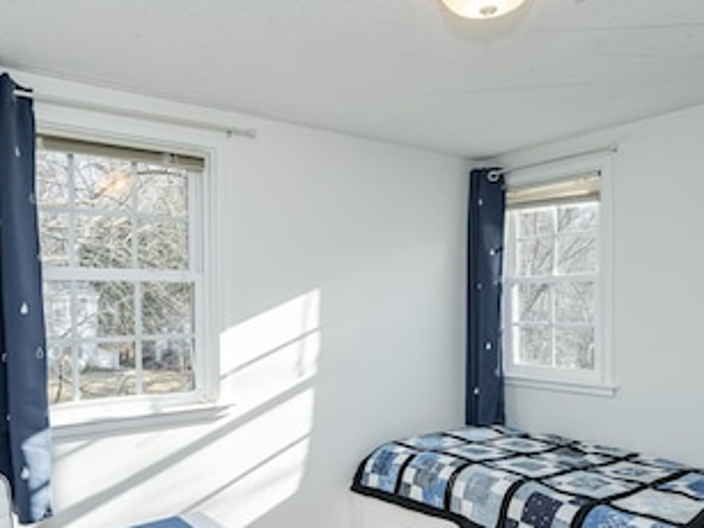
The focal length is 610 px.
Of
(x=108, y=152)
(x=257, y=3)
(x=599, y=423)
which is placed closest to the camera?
(x=257, y=3)

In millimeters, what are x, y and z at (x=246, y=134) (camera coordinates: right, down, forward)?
(-526, -635, 3085)

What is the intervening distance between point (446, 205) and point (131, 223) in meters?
1.96

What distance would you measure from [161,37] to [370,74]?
840 mm

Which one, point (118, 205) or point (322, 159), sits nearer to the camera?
point (118, 205)

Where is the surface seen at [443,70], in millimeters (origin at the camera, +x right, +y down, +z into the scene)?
(373, -780, 2545)

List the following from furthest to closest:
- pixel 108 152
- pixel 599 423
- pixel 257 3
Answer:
pixel 599 423 > pixel 108 152 > pixel 257 3

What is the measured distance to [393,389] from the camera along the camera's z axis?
11.8ft

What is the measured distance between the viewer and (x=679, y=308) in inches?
121

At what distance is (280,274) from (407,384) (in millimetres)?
1089

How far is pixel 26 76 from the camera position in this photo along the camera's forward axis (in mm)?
2563

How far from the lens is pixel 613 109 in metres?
3.08

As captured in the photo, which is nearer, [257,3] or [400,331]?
[257,3]

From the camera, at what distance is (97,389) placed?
2.73 meters

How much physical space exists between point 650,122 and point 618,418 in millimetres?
1580

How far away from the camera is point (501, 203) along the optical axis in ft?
12.9

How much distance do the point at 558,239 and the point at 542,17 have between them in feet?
6.18

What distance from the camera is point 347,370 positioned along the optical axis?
341 cm

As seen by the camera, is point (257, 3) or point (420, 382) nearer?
point (257, 3)

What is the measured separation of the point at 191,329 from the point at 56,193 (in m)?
0.86

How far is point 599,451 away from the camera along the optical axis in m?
3.20

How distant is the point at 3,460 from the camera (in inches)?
91.4

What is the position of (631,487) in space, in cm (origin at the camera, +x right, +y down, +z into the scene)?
(120, 96, 256)
